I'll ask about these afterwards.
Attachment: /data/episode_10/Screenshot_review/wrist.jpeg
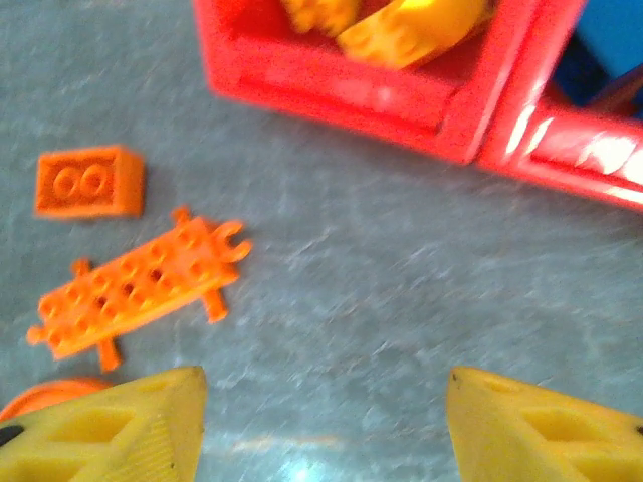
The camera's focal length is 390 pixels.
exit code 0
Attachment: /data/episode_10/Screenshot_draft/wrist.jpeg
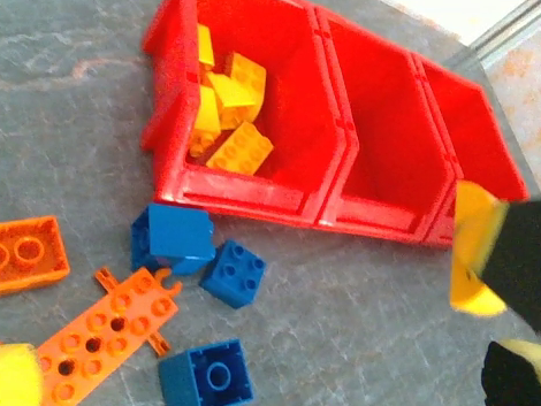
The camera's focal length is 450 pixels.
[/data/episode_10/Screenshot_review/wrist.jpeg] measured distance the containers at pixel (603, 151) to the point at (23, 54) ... 31.1 centimeters
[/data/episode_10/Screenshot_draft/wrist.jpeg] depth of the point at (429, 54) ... 66.5 centimeters
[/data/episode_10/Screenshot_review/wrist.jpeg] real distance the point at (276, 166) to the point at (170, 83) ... 8.1 centimeters
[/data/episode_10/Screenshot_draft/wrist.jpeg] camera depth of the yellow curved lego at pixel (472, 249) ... 20.4 centimeters
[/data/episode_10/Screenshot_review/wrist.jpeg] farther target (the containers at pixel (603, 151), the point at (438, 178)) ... the point at (438, 178)
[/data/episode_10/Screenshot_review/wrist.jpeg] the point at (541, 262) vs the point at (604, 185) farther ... the point at (541, 262)
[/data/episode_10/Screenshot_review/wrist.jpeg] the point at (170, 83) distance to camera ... 21.6 centimeters
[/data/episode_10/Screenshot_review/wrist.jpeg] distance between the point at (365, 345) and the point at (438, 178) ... 8.3 centimeters
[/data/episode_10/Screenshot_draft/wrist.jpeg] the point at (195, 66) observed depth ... 25.9 centimeters
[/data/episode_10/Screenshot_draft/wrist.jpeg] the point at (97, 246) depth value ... 26.2 centimeters
